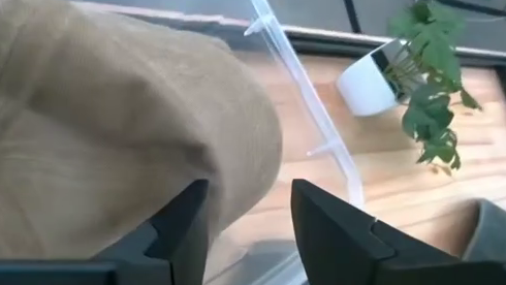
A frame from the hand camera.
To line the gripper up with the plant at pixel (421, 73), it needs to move 0.190 metres right.
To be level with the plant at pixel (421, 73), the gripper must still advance 0.239 metres.
